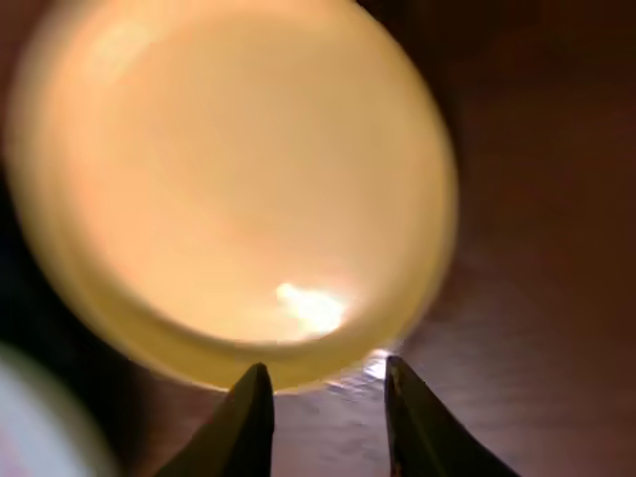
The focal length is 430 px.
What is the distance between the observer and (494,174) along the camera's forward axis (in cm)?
17.5

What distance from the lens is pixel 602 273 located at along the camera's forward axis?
178 millimetres

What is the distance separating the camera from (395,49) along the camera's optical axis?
16.7cm

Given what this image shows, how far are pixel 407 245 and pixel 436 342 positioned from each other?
53 millimetres

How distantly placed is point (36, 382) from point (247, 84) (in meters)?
0.20

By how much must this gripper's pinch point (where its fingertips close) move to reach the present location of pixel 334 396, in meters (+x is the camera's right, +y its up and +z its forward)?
(0.009, -0.048, 0.128)

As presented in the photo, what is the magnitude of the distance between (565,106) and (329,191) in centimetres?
9.6

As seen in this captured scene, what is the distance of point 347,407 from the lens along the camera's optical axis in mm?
224

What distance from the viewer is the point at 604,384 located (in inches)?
7.57

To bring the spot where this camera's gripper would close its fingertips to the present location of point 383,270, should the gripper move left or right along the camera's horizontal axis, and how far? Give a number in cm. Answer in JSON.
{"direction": "right", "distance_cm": 3.0}

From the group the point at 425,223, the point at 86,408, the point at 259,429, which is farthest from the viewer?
the point at 86,408

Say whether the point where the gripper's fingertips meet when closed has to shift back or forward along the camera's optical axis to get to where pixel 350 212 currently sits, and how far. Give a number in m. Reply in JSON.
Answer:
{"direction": "forward", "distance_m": 0.090}

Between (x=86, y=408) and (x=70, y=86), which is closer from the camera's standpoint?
(x=70, y=86)

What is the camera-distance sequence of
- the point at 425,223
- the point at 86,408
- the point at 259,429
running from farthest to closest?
the point at 86,408
the point at 425,223
the point at 259,429

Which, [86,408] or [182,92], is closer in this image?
[182,92]

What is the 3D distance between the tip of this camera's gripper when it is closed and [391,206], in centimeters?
10.3

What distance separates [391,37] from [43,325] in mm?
233

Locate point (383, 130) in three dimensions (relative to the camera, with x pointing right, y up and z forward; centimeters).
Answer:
(2.6, 4.3, 17.1)

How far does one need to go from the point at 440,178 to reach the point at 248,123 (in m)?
0.08

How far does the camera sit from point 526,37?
158 mm

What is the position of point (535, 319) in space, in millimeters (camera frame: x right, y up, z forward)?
(96, -36, 190)

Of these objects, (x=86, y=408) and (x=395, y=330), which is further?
(x=86, y=408)

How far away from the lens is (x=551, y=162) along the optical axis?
0.17 m

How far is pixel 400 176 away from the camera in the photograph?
0.17 metres

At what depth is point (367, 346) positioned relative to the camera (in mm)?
205

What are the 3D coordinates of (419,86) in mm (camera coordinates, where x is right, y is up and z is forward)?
(40, 60, 170)

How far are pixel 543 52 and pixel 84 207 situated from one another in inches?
8.57
